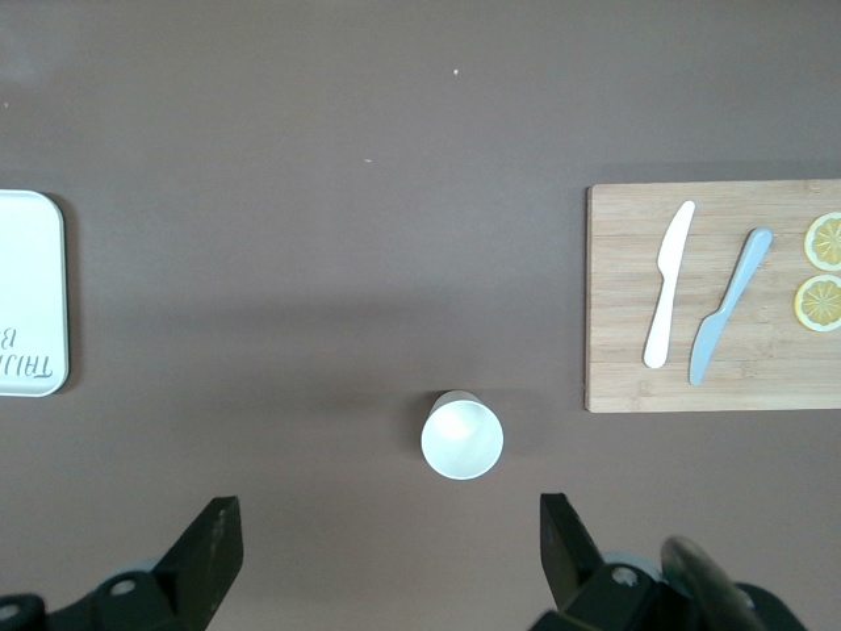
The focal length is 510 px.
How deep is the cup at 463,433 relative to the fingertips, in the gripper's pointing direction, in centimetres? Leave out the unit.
36.6

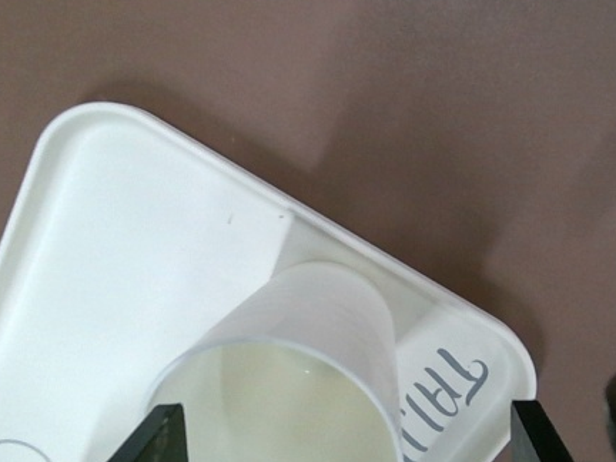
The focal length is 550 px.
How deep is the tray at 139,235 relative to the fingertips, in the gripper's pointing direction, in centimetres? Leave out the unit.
7.0

